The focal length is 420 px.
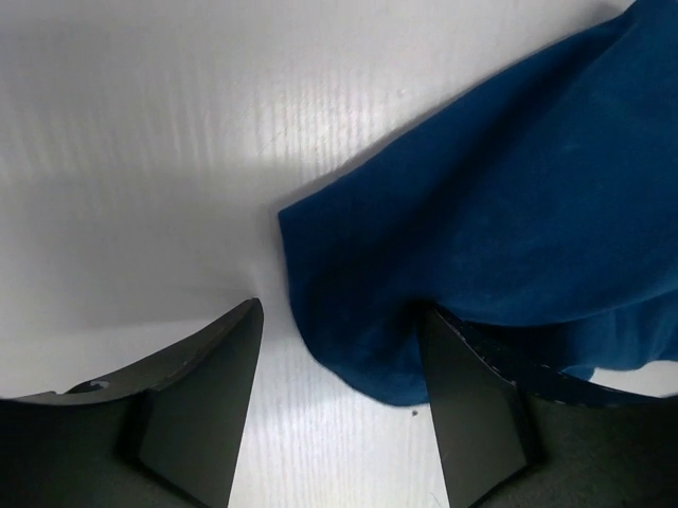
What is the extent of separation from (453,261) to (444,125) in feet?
0.16

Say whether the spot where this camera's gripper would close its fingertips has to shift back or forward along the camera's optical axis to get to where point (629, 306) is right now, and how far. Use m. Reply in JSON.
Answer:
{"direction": "forward", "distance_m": 0.033}

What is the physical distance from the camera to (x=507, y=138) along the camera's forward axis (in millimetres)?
145

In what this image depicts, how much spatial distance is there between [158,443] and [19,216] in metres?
0.09

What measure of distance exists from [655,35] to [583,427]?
0.15 meters

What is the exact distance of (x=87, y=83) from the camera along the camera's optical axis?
0.12m

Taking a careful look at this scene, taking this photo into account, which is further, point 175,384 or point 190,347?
point 190,347

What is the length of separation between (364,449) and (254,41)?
169 mm

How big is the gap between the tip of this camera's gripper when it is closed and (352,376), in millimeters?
33

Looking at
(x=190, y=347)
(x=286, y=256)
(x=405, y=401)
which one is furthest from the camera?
(x=405, y=401)

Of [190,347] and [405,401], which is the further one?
[405,401]

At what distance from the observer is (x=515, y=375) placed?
81mm

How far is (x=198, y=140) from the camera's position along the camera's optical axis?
0.13m

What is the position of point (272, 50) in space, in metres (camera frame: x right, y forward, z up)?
(-0.021, 0.126, 0.064)

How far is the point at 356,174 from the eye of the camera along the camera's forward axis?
142 millimetres

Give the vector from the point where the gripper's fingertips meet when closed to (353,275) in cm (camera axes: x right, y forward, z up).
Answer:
(0.6, 0.3, 1.2)

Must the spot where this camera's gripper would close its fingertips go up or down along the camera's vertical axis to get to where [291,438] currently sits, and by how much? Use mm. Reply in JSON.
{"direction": "down", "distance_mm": 58}

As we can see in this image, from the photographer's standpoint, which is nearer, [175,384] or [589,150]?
[175,384]

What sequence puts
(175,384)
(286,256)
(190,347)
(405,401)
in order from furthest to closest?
1. (405,401)
2. (286,256)
3. (190,347)
4. (175,384)

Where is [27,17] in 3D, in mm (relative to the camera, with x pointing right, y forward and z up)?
(-81, 107, 63)

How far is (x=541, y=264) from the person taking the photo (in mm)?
158

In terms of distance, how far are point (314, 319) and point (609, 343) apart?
13.2 cm

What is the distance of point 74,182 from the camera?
0.397 ft

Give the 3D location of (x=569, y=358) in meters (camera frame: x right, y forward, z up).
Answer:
(0.095, 0.172, -0.041)

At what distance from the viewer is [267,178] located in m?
0.14

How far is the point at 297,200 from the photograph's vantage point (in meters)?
0.14

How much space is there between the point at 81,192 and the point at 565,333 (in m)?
0.18
